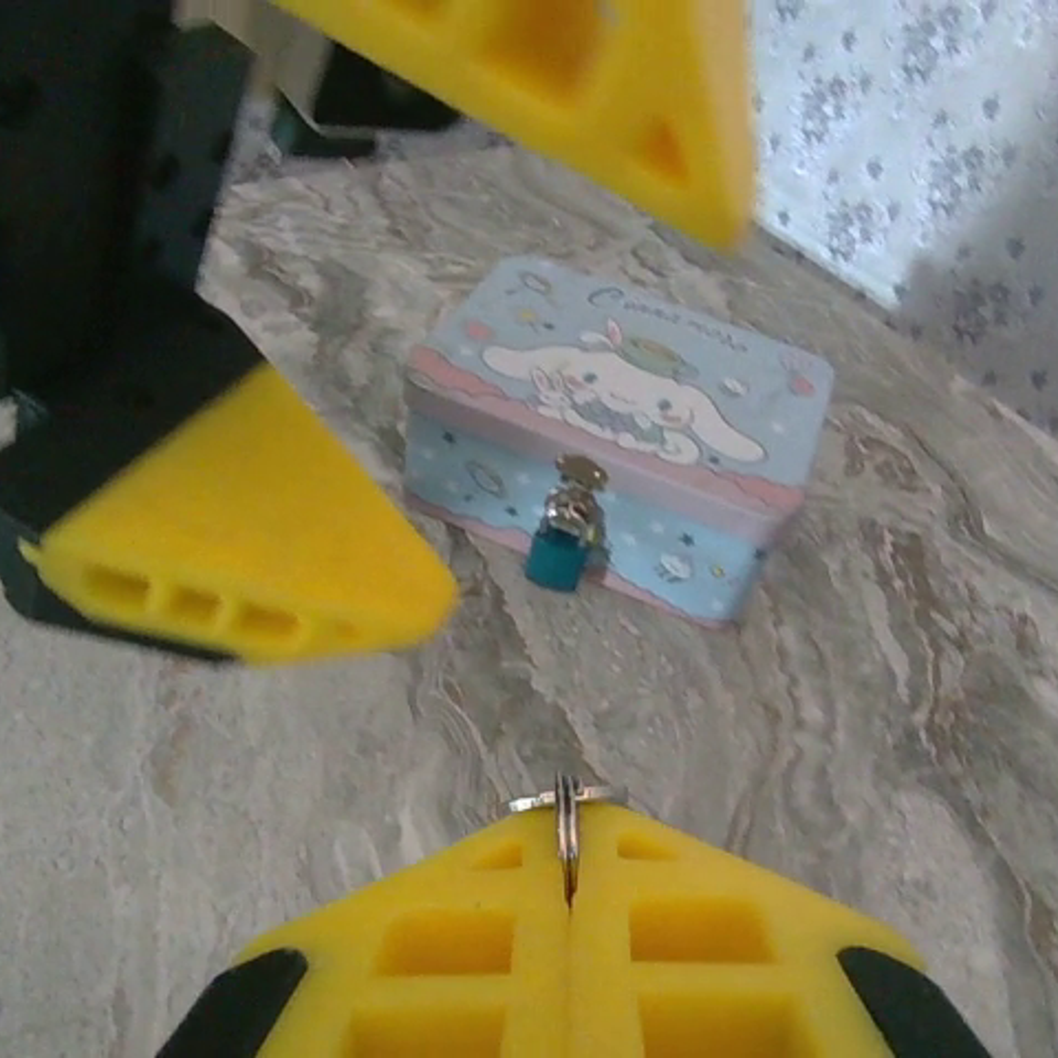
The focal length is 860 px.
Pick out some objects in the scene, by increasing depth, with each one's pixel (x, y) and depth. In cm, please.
- blue pink tin box: [598, 430], 35.3 cm
- teal padlock: [569, 532], 37.2 cm

